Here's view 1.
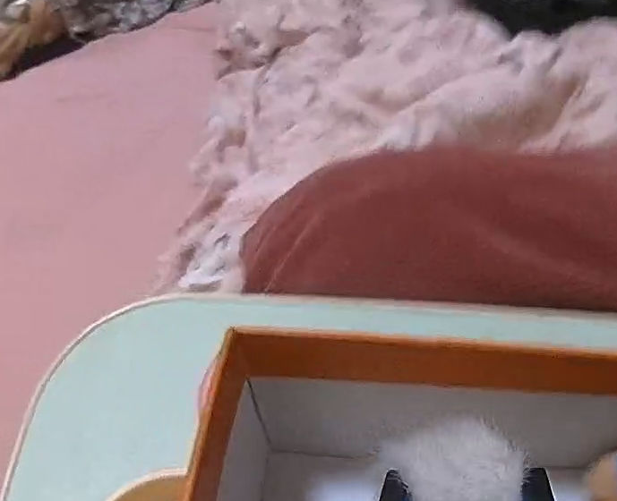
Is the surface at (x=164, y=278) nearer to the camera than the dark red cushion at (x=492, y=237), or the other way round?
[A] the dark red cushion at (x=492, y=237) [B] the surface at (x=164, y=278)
[A]
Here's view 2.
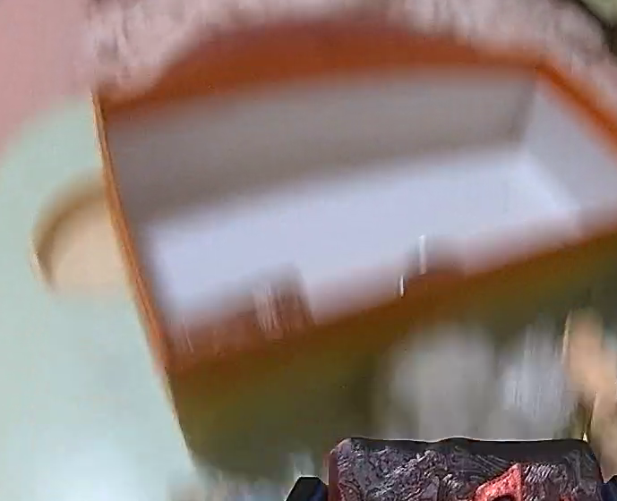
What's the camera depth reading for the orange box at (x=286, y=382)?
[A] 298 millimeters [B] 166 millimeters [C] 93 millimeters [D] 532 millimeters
[B]
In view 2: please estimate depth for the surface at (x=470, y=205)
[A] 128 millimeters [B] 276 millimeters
[B]
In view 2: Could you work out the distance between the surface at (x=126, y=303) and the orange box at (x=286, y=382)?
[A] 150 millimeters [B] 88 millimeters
[B]
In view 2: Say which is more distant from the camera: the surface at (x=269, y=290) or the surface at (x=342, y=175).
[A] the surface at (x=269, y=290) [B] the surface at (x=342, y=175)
[B]
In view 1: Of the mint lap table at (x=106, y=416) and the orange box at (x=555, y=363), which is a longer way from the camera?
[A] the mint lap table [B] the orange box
[A]
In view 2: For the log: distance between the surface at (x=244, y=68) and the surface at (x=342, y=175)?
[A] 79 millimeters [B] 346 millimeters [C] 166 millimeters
[A]
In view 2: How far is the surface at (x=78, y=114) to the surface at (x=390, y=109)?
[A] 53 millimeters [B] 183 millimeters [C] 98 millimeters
[B]
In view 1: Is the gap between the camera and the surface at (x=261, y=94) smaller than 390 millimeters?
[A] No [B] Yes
[A]
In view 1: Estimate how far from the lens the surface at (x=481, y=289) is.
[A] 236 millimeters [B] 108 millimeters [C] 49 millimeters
[A]
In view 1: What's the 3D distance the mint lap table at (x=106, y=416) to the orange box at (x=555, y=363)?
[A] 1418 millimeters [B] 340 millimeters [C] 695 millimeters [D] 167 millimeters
[D]
